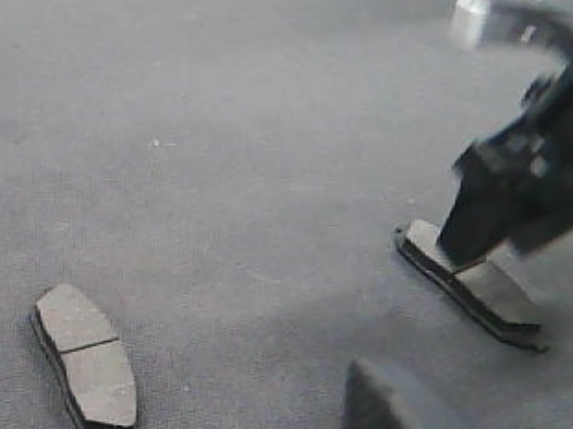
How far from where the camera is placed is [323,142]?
0.671 m

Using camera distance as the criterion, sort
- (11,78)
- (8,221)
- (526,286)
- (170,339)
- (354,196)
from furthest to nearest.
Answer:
(11,78) > (354,196) > (526,286) > (8,221) > (170,339)

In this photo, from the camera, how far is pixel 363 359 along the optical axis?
1.637 feet

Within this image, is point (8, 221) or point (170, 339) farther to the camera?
point (8, 221)

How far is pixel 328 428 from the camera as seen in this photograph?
0.457 m

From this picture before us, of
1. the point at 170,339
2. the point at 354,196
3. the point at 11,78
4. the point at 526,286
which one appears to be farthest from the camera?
the point at 11,78

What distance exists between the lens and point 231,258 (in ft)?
1.787

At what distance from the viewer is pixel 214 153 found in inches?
24.94

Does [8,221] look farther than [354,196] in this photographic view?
No

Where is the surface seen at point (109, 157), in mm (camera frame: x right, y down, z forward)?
(-120, -39, 606)

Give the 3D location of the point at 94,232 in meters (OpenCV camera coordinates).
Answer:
(-0.115, 0.011, 0.539)

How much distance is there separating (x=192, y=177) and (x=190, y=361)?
16.8cm

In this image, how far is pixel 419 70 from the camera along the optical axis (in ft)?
2.607

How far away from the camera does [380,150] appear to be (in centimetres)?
67.8

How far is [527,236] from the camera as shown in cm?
51.4

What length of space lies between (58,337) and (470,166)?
0.791 ft

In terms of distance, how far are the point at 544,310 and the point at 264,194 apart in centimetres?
18.4

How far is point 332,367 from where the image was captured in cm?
49.0

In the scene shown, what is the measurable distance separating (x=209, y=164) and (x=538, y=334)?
0.764 feet

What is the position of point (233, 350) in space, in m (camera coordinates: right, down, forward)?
(-0.029, 0.073, 0.484)

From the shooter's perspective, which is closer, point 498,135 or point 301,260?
point 498,135

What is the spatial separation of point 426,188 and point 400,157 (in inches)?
1.50

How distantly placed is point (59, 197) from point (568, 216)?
0.293 m
